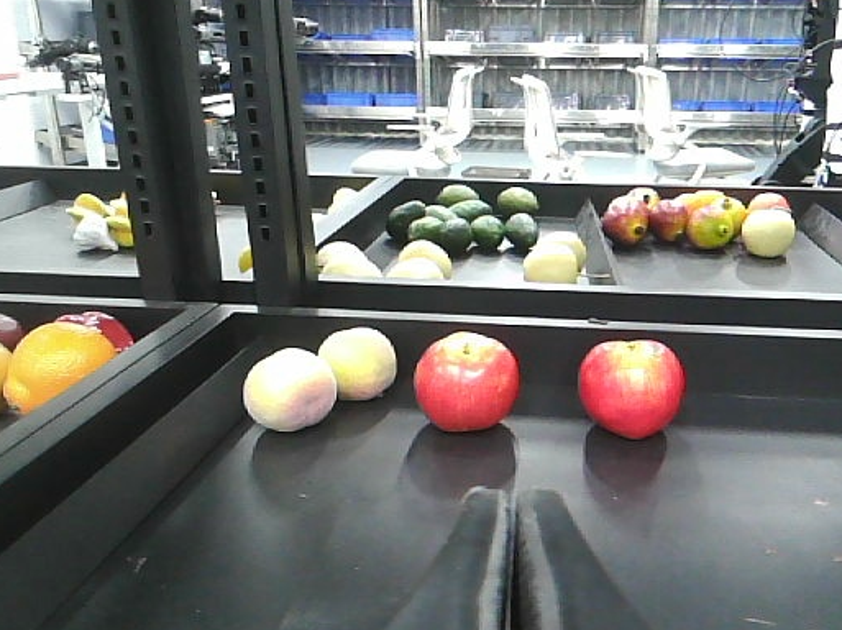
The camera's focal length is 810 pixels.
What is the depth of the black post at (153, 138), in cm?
81.9
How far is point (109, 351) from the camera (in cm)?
78.8
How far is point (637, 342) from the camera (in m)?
0.768
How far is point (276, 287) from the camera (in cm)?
89.8
